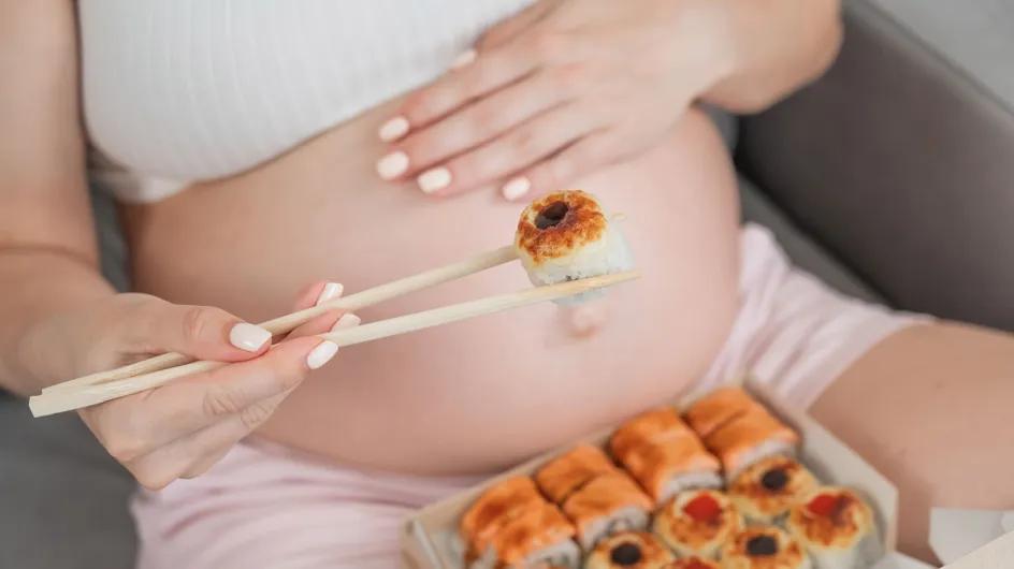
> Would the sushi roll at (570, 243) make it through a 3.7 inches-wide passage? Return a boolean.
True
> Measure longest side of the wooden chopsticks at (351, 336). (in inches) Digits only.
8.3
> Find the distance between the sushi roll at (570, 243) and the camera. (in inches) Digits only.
18.2
